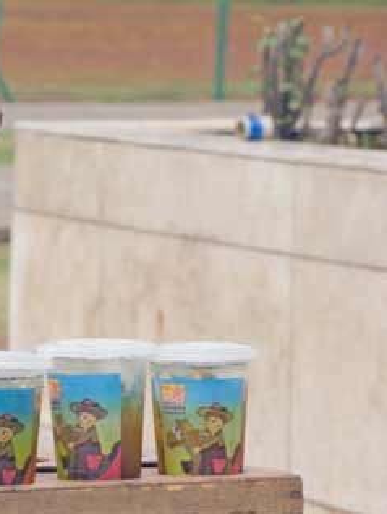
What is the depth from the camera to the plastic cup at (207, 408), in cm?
495.9
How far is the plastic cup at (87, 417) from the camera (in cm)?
491.5
